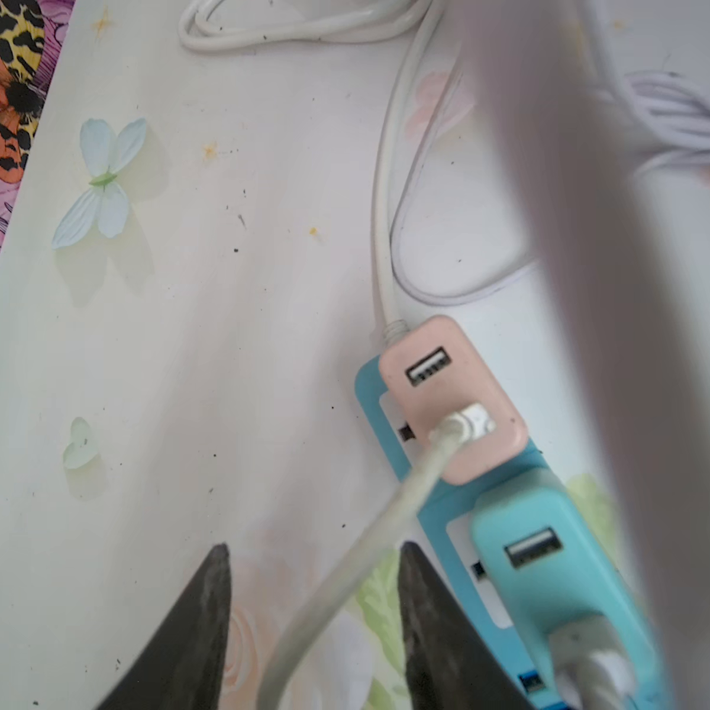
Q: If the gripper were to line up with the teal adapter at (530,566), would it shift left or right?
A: Should be right.
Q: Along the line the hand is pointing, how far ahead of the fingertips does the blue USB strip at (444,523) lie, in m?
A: Still 0.041 m.
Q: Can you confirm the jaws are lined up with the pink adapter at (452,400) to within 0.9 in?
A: no
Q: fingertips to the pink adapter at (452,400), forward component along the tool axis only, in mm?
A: Close to 29 mm.
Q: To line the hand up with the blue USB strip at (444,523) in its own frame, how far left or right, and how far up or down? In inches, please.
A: You'd move 1.8 in to the right and 1.3 in down.
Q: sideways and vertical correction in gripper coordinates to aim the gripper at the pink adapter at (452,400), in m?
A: In the end effector's frame, pointing the fingers straight at the pink adapter at (452,400) calls for a shift of 0.037 m to the right and 0.025 m up.
